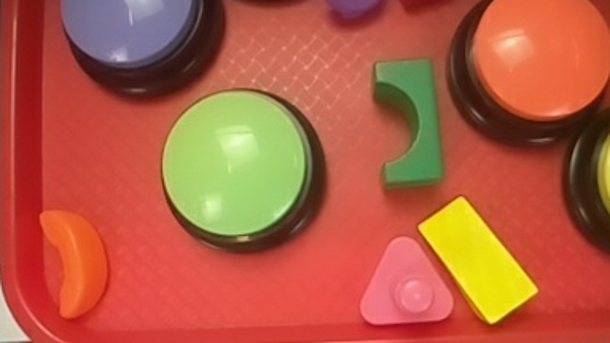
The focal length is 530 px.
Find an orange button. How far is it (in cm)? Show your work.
Location: (542, 39)
Edge pixels: (476, 29), (609, 73)
Span in the image = √((609 - 476)² + (73 - 29)²) = 140 px
Physical span ≈ 7.1 cm
Depth = focal length · physical span / span in the image = 530 · 7.1 / 140 = 26.9 cm
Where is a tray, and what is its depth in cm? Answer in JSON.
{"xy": [185, 303], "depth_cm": 29.5}
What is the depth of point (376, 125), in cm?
29.3
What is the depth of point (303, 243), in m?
0.293
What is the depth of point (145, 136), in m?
0.299
